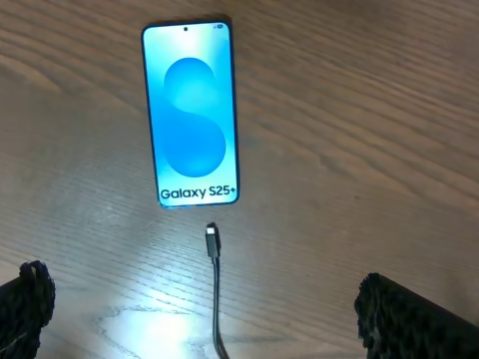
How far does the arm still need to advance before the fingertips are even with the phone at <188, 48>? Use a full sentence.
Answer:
In the pointing direction, the distance still to close between the jaws and the phone at <188, 48> is 21.5 cm.
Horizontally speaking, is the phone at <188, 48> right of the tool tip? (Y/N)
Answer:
N.
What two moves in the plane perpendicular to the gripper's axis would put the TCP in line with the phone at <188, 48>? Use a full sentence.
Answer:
The alignment correction needed for the phone at <188, 48> in the end effector's frame is 1.4 cm to the left and 5.2 cm up.
